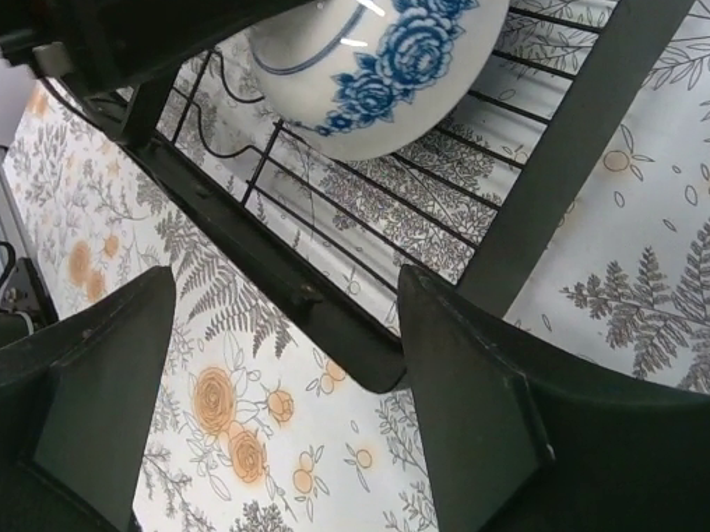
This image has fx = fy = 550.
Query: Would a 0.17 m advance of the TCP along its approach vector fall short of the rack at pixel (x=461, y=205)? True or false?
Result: False.
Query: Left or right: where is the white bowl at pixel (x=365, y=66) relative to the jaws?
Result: right
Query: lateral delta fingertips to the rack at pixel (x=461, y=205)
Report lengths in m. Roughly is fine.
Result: 0.08 to the right
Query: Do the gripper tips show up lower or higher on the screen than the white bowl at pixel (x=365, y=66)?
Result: Lower.
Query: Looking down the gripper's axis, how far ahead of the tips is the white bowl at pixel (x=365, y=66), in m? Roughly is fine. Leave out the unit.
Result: 0.07
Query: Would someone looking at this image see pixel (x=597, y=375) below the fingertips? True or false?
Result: True.
